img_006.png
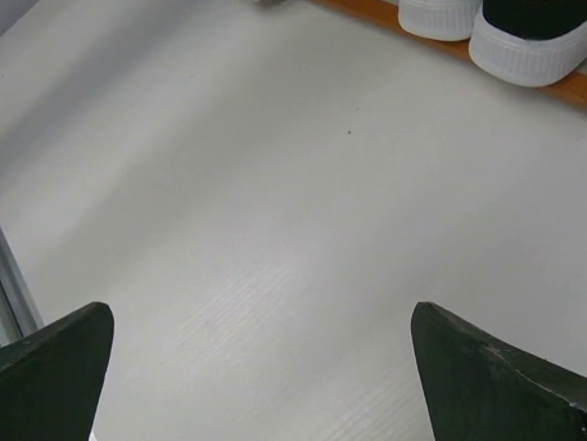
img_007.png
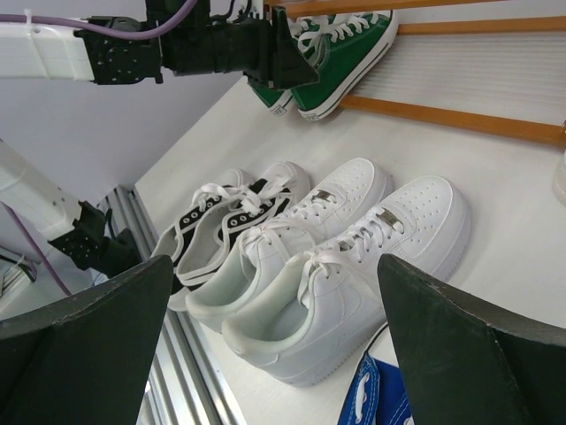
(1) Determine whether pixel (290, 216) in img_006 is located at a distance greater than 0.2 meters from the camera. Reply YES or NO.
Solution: YES
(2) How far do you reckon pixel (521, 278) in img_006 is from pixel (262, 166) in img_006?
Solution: 0.234 meters
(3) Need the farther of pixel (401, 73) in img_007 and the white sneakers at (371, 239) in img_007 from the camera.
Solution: Pixel (401, 73) in img_007
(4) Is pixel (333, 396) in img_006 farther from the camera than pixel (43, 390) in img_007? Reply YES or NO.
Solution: YES
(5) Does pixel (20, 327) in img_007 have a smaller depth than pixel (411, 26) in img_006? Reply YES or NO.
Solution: YES
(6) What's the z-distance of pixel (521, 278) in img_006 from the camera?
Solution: 0.345 meters
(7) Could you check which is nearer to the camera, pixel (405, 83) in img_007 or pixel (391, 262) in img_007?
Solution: Pixel (391, 262) in img_007
